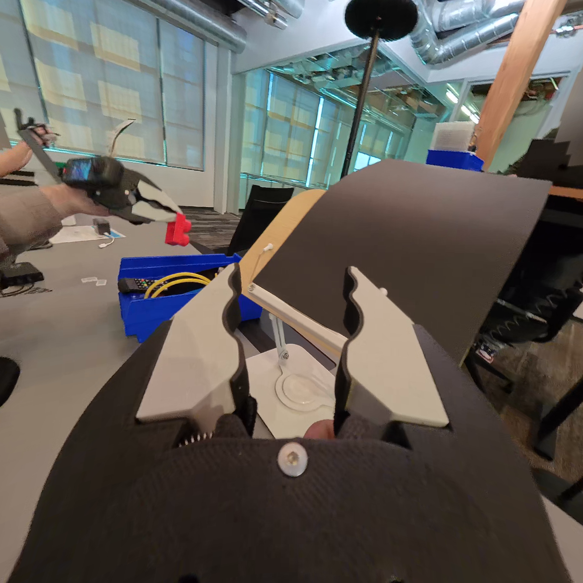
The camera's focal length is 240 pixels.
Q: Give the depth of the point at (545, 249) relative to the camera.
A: about 1.405 meters
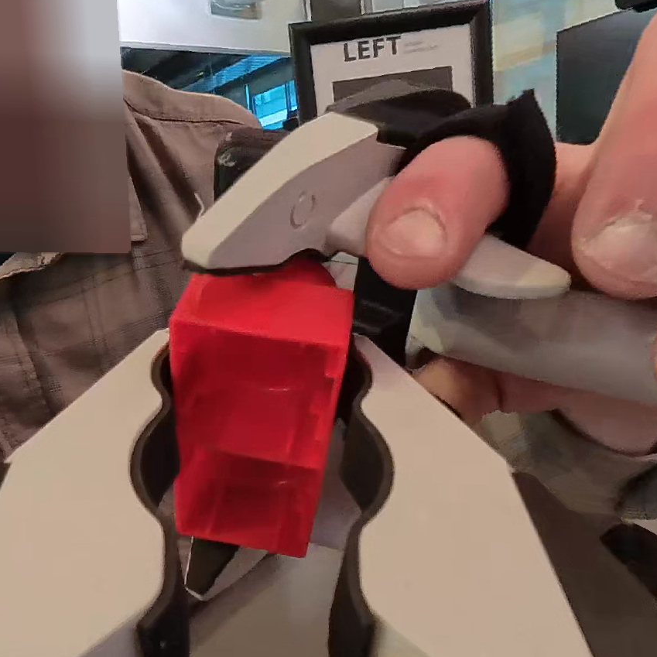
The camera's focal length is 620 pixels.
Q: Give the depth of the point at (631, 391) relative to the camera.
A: about 0.155 meters
